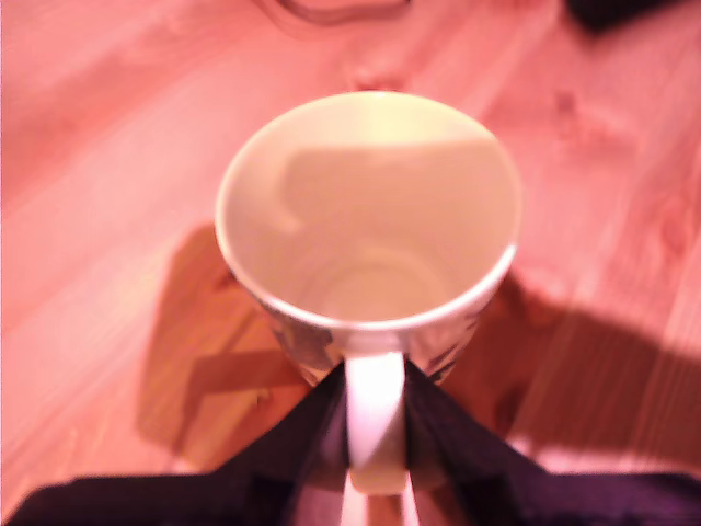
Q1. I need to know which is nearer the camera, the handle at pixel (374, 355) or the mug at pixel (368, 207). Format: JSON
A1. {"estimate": "handle"}

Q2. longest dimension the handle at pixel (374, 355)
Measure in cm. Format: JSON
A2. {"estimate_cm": 3.9}

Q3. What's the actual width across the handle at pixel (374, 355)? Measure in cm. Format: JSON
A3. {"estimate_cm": 1.3}

